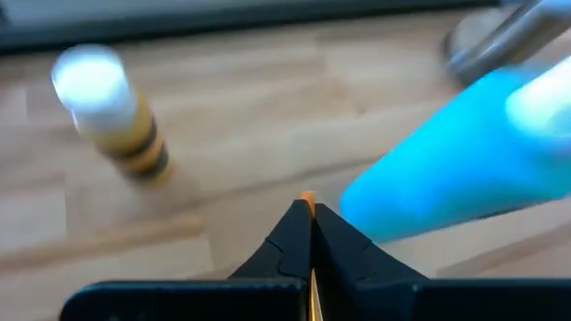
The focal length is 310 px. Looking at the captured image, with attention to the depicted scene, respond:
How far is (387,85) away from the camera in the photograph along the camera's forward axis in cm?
27.9

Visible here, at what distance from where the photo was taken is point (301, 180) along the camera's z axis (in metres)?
0.231

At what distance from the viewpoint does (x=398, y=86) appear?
0.280m

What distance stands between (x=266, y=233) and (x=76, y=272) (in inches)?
4.67

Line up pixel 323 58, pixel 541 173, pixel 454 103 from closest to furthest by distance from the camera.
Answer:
pixel 541 173 < pixel 454 103 < pixel 323 58

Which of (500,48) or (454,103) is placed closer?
(454,103)

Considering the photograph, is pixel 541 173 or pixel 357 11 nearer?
pixel 541 173

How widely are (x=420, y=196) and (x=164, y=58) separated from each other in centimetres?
21.6

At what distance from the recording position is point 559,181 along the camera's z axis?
0.328 ft

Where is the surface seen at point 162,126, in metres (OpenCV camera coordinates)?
(-0.091, -0.025, 0.227)

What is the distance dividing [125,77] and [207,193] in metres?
0.102

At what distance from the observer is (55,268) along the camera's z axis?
0.182 metres

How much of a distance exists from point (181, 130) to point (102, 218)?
0.079 m

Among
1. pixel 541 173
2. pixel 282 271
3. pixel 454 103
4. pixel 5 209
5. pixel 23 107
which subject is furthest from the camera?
pixel 23 107

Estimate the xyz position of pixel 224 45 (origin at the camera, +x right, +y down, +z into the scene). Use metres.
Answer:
(-0.052, -0.098, 0.263)

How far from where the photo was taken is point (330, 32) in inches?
11.43

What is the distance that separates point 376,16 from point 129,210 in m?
0.278

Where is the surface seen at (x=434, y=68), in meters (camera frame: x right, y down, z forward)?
(0.142, -0.088, 0.297)

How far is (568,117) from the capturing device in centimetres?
8.9

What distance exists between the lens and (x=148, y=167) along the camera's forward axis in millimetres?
182

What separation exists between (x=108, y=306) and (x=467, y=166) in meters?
0.119

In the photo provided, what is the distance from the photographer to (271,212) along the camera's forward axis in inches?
8.59
